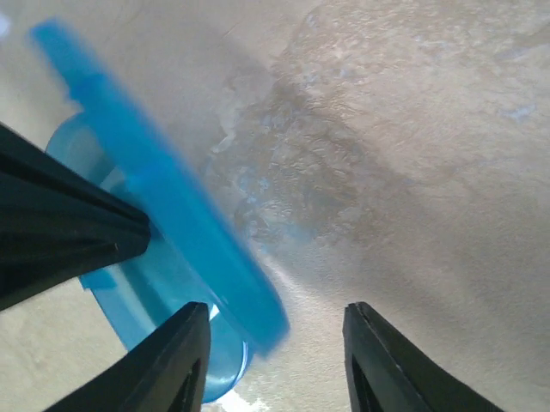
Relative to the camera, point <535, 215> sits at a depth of 12.9cm.
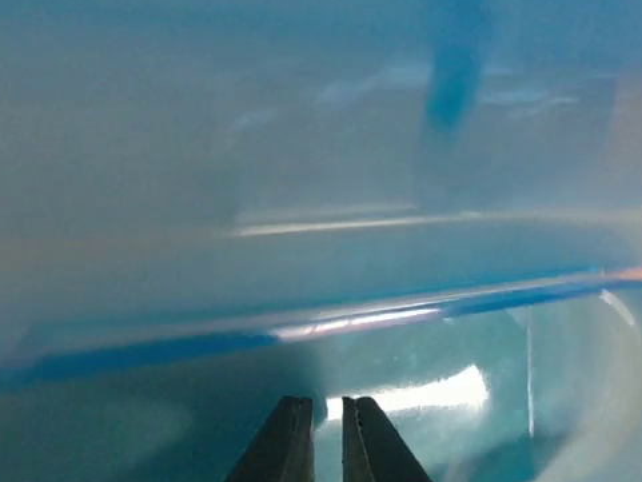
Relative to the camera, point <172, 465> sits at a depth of 9.2cm.
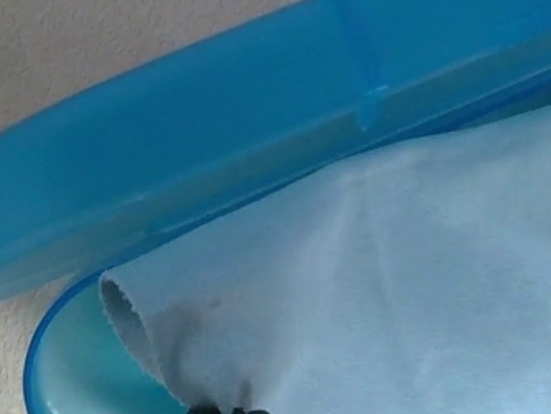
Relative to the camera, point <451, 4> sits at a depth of 7.0cm.
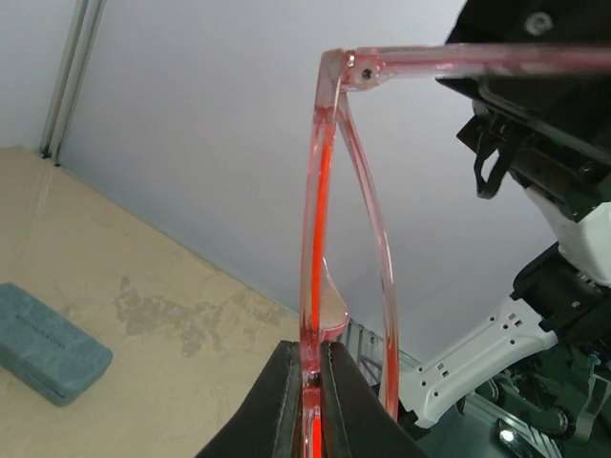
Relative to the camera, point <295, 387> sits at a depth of 7.6cm.
